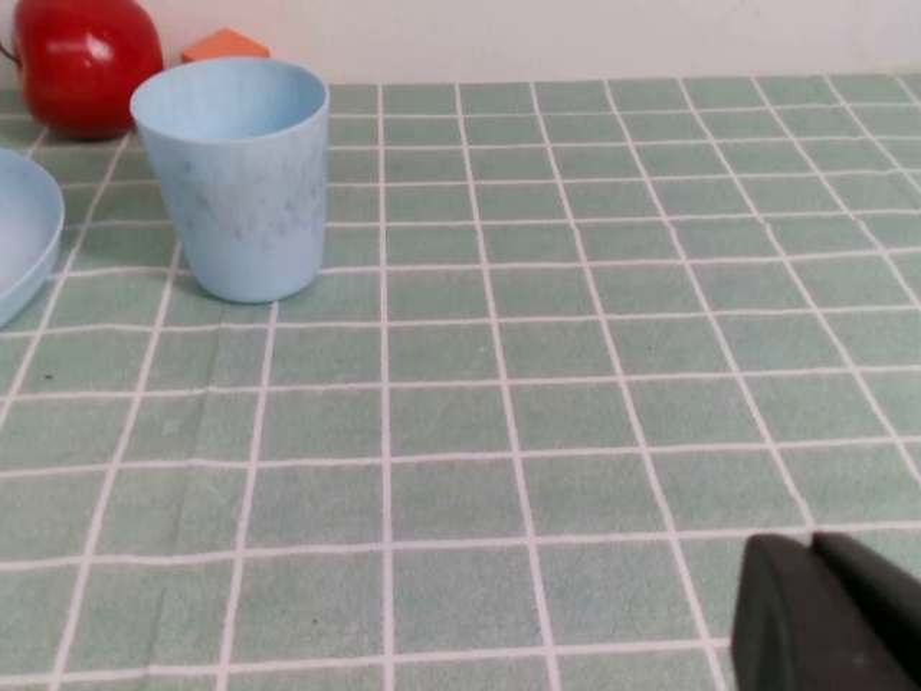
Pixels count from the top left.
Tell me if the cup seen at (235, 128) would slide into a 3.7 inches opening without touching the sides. yes
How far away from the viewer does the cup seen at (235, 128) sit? The cup seen at (235, 128) sits about 0.397 metres away.
